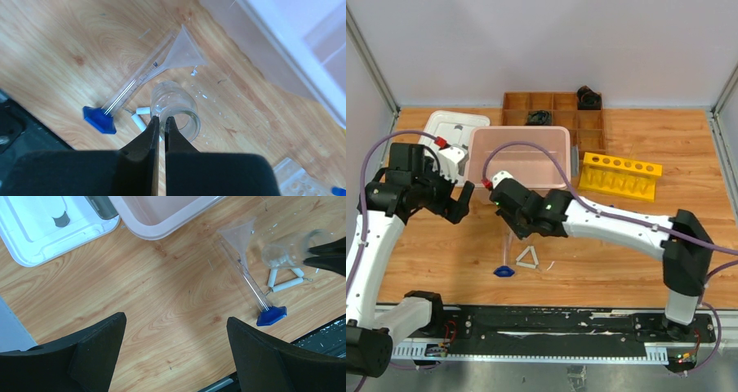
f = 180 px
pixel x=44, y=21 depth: 24.7 cm
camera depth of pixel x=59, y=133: 28.0 cm
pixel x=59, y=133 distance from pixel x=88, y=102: 7.1 cm
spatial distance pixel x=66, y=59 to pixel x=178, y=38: 16.8 cm
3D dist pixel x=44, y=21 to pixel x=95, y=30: 7.2 cm
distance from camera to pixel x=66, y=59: 25.8 cm
